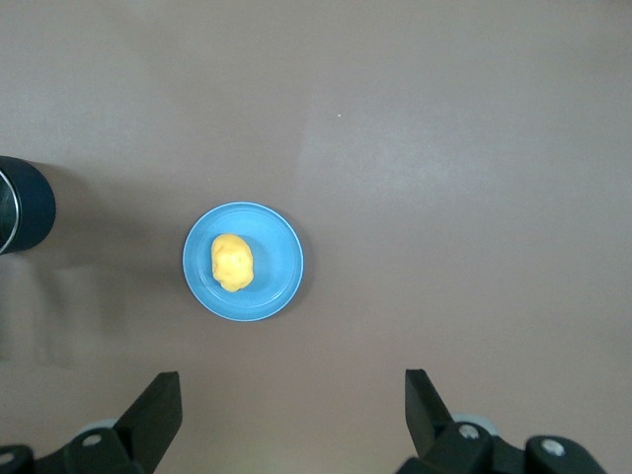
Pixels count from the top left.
camera range to the potato located at 234,263: 23.1 inches
real distance the spot at pixel 260,58 to the plate located at 281,268: 13.2 inches
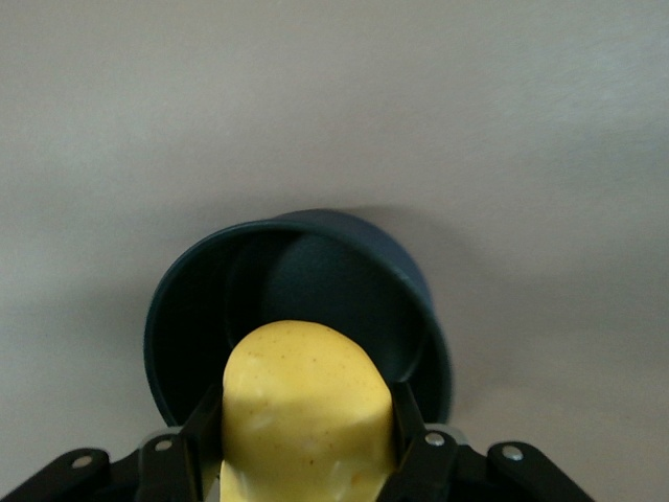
camera range to the spot at pixel 391,420: 5.3 inches
real distance the potato located at 304,419 to the spot at pixel 451,425: 7.9 inches
